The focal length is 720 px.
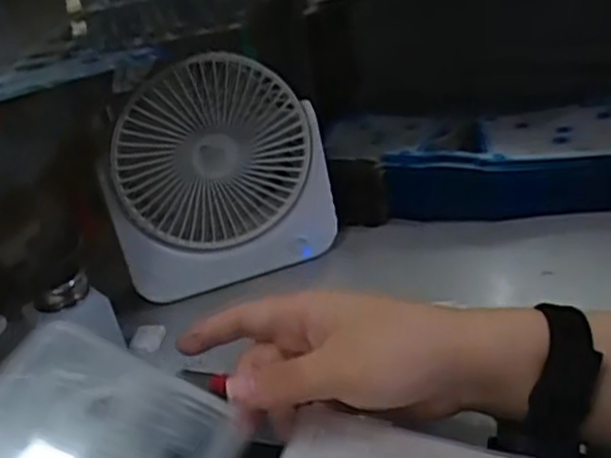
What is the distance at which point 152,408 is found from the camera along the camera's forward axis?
36.5cm

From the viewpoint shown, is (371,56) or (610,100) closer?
(610,100)

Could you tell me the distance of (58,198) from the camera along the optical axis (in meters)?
0.77

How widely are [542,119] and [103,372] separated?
1.746ft

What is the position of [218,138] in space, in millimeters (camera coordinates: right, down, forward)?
(-71, -74, 588)

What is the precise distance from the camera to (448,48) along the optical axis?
2.655 feet

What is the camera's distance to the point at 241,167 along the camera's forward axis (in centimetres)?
60.9

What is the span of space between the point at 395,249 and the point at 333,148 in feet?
0.49

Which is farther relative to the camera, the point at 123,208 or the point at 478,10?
the point at 478,10

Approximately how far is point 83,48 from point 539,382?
30.5 centimetres

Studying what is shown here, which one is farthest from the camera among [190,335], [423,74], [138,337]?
[423,74]

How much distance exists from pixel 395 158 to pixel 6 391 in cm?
45.3

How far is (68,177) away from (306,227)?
27.1 cm

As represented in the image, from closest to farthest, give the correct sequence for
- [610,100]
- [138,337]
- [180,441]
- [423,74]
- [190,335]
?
[180,441]
[190,335]
[138,337]
[610,100]
[423,74]

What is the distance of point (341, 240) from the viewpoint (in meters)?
0.70

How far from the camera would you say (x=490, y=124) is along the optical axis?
0.75 metres

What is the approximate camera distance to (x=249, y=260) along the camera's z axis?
0.66 m

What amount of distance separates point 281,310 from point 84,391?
10.9 cm

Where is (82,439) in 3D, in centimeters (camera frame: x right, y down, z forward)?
(-10.7, 10.1, 34.1)

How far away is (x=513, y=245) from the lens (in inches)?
25.58

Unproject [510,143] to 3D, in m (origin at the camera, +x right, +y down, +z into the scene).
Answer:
(0.199, -0.084, 0.713)

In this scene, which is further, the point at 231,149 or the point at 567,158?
the point at 567,158

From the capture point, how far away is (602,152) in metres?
0.67
